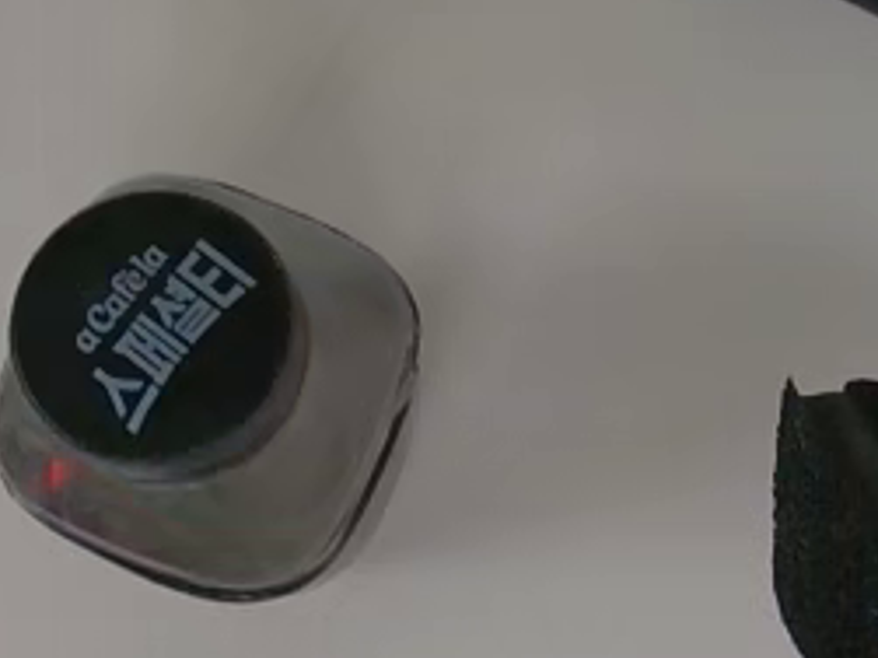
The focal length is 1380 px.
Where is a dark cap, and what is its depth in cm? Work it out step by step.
Pixel: (152, 323)
Edges: (12, 330), (295, 330)
Size in the image = 295 − 12 = 283 px
Actual size ≈ 3.8 cm
Distance from the camera = focal length × actual size ÷ size in the image = 1380 × 3.8 ÷ 283 = 18.5 cm
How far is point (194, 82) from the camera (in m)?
0.366
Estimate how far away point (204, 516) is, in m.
0.215
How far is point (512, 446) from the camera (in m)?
0.347
